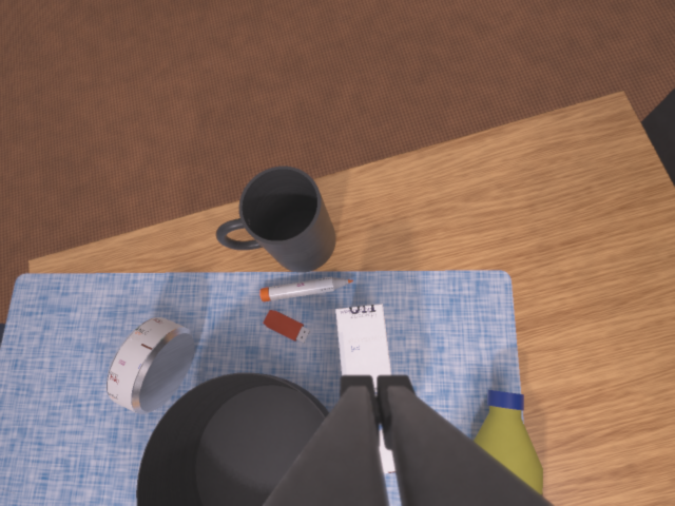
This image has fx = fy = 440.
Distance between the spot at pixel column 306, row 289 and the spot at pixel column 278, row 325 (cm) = 5
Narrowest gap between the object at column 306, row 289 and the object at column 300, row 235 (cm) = 1
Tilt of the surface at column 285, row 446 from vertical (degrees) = 90
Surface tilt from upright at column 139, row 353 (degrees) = 75
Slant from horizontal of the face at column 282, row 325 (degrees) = 0
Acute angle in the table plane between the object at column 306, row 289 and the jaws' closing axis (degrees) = 8
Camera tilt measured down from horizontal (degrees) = 73
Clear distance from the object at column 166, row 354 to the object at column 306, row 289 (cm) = 7
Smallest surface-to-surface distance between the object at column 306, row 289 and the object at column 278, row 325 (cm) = 1
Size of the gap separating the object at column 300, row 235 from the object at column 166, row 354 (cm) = 9
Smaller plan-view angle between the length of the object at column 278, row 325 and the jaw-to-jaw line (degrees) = 26
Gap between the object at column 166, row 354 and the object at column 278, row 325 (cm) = 7
